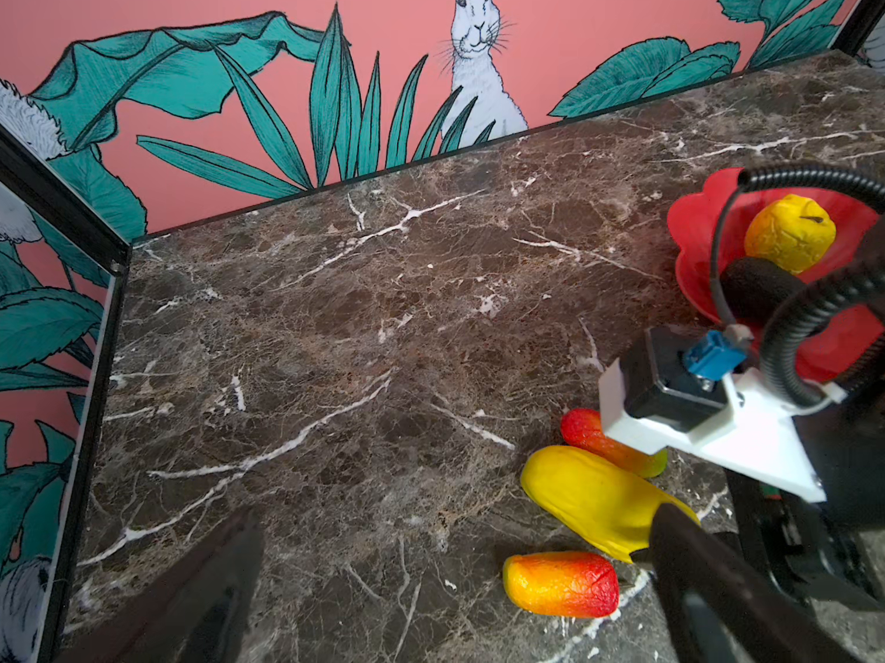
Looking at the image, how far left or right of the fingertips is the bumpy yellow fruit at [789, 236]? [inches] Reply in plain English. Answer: Relative to the jaws, the side-to-side position of the bumpy yellow fruit at [789, 236] is 12.4 inches right.
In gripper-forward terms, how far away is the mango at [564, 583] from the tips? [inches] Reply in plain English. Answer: For the fingertips to be even with the mango at [564, 583], the arm must advance 3.8 inches.
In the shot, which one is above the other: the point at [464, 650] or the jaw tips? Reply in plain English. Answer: In the shot, the jaw tips are above the point at [464, 650].
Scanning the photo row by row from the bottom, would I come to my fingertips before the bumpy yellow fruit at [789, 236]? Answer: Yes.
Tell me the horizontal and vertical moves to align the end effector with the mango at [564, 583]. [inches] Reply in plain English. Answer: In the plane normal to the approach direction, the tool must move to align with the mango at [564, 583] by 3.0 inches right and 7.6 inches down.
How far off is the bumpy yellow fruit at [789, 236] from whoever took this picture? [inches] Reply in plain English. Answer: In camera coordinates, the bumpy yellow fruit at [789, 236] has a depth of 14.4 inches.
